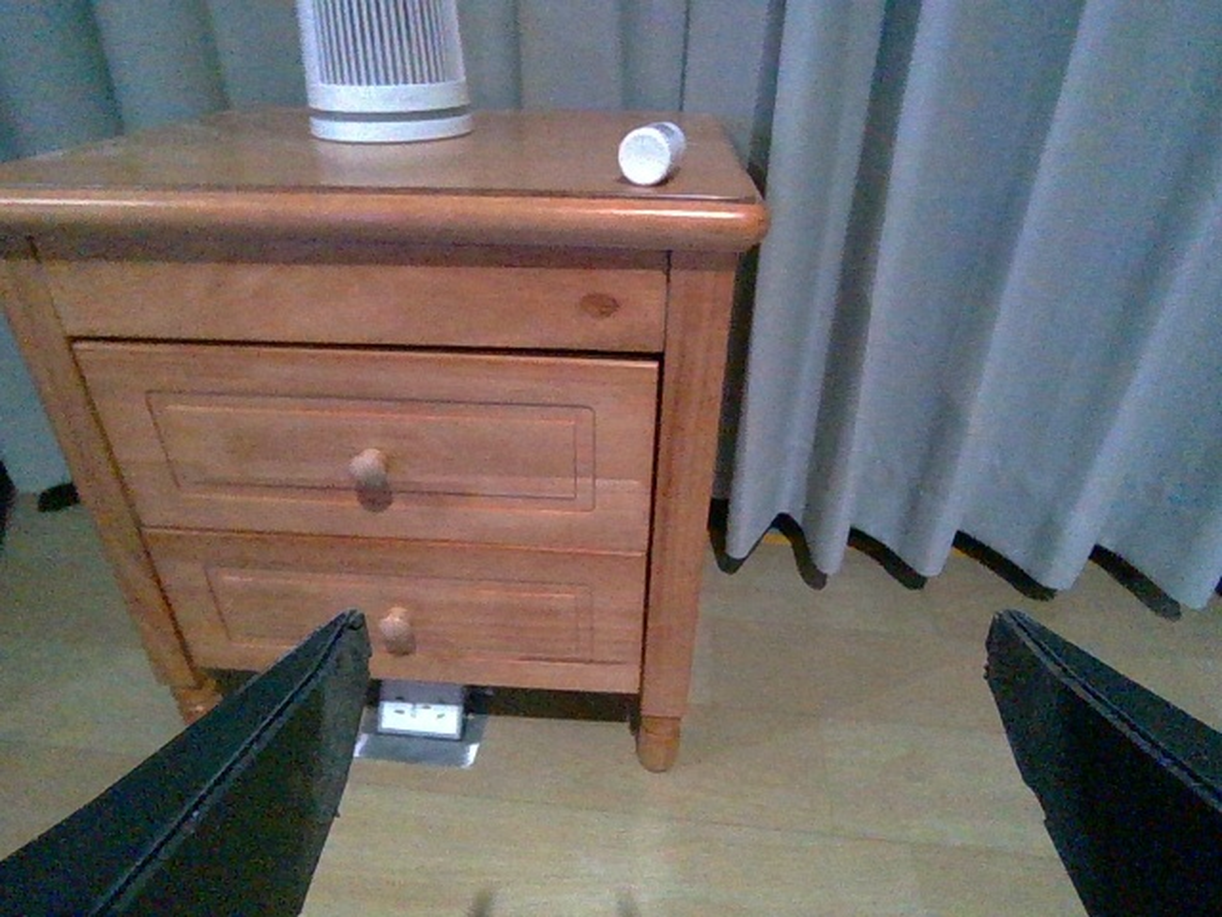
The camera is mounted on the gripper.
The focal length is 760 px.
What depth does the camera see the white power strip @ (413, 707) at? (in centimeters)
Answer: 71.7
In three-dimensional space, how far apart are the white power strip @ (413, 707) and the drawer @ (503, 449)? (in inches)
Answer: 13.1
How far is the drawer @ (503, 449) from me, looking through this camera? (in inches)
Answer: 20.2
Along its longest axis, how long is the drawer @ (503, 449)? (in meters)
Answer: 0.380
